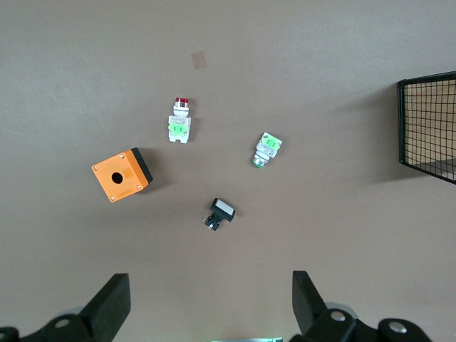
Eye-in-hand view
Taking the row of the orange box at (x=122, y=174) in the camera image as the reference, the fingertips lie below it.
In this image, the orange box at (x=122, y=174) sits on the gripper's left.
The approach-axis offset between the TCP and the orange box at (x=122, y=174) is 344 mm.
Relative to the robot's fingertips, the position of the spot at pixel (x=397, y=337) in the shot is lower.
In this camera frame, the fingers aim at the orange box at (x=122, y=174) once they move up.
